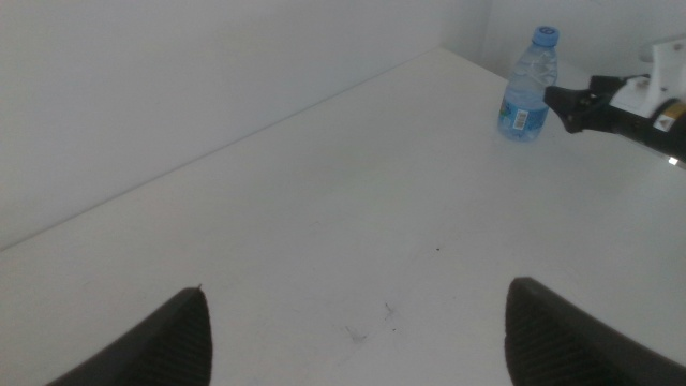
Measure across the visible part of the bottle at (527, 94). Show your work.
True size ≈ 15.2 cm
Edge pixels: (515, 139), (547, 27)
Apparent size = sqrt((547 - 515)^2 + (139 - 27)^2) = 116 px
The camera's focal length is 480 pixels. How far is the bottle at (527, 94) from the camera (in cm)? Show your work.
Distance from the camera = focal length * true size / apparent size = 480 * 15.2 / 116 = 62.9 cm
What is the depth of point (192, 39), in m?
0.594
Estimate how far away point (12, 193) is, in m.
0.562
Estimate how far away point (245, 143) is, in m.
0.710
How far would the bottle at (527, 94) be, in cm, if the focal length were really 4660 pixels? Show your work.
Distance from the camera = focal length * true size / apparent size = 4660 * 15.2 / 116 = 610.6 cm
